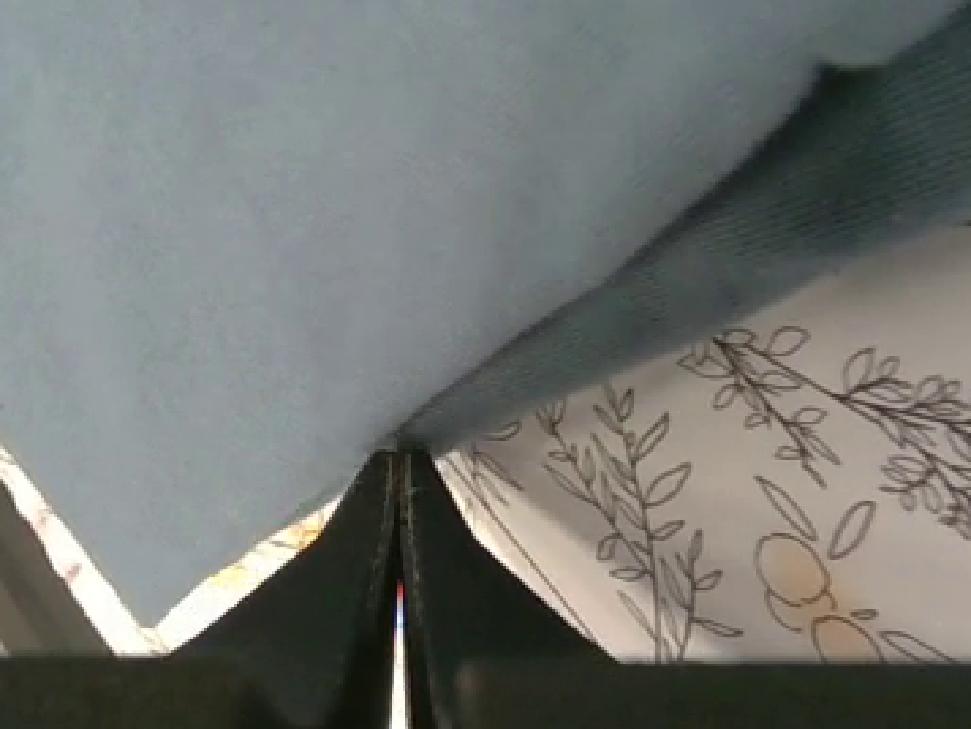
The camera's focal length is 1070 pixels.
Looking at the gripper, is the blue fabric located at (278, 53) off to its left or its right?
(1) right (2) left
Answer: 2
